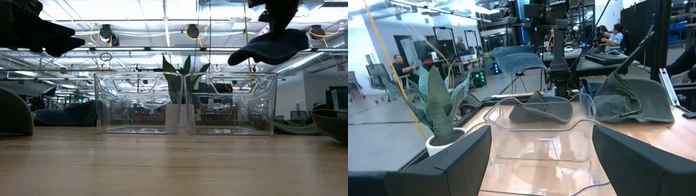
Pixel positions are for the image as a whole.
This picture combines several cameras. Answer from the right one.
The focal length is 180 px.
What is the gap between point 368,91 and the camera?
5.129 meters

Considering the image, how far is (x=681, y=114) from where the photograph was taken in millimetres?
516

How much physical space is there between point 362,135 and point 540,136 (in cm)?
365.2

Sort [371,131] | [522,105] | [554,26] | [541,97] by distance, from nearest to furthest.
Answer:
[554,26]
[522,105]
[541,97]
[371,131]

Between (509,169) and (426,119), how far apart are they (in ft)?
0.680

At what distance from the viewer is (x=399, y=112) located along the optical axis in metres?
3.827

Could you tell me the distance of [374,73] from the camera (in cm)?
518.7

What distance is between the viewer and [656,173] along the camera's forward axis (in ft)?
0.197

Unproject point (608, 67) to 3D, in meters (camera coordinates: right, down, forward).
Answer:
(0.519, -0.195, 1.072)

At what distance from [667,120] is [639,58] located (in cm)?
31.8

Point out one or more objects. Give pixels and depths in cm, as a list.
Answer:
- potted plant (438, 111): 35.5 cm

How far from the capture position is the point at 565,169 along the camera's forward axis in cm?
36.4

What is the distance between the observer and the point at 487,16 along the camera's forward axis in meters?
4.857

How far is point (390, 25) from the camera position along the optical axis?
447.3 centimetres

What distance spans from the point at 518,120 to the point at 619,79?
1.189 feet

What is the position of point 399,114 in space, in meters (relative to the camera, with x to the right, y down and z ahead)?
(-2.616, 0.315, 3.695)

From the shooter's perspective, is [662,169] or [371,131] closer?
[662,169]
